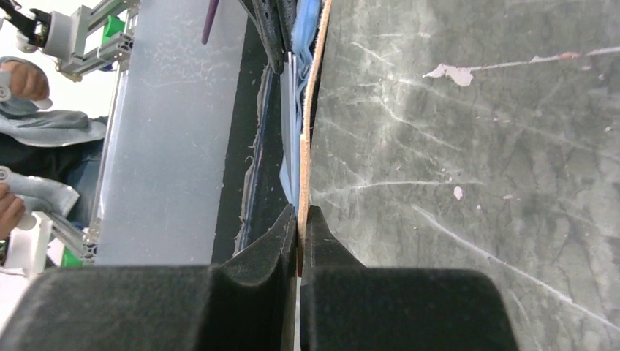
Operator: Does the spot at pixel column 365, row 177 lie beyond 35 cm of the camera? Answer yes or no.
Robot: no
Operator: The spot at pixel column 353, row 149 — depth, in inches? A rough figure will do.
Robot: 10 in
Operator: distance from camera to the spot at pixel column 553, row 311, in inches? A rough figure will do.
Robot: 7 in
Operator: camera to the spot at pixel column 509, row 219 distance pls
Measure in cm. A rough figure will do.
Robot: 19 cm
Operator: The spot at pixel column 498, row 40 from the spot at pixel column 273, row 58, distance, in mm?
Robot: 156 mm
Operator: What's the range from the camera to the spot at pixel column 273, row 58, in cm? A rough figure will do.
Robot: 14 cm
